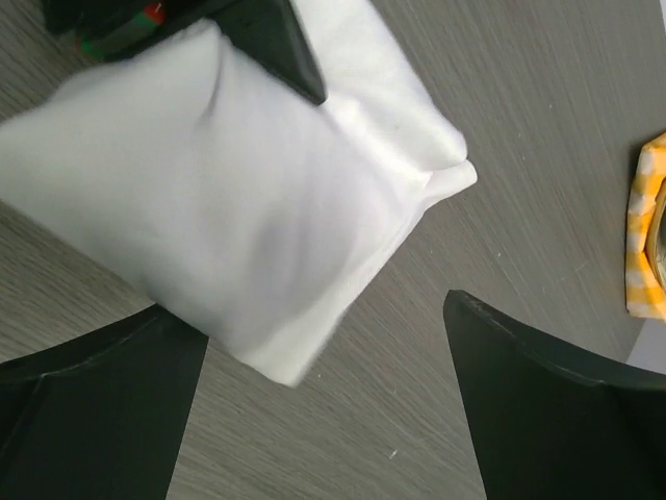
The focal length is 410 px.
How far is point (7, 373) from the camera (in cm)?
6.7
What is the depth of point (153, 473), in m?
0.103
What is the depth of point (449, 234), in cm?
32.4
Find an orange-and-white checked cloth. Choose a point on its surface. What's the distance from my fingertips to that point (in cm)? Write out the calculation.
Where the fingertips would meet: at (326, 298), depth ~ 14.9 cm
Orange-and-white checked cloth: at (646, 296), depth ~ 52.4 cm
Ahead = object depth - fingertip depth = 52.4 - 14.9 = 37.5 cm
Right of the fingertips ~ 40.8 cm
Down from the fingertips ~ 4.3 cm
Total distance = sqrt(ahead**2 + right**2 + down**2) = sqrt(37.5**2 + 40.8**2 + 4.3**2) = 55.6 cm
